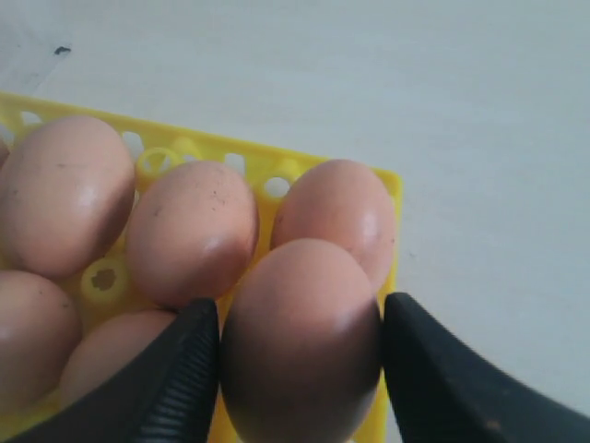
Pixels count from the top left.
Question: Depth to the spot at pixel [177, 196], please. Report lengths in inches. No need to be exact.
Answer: It's about 5 in away.

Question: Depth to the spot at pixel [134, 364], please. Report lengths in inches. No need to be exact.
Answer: It's about 3 in away.

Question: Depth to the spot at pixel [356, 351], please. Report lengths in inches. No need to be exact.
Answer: It's about 4 in away.

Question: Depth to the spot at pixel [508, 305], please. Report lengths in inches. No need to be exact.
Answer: It's about 8 in away.

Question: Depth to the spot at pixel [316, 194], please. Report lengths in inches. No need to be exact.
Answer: It's about 6 in away.

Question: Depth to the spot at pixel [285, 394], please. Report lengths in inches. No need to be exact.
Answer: It's about 4 in away.

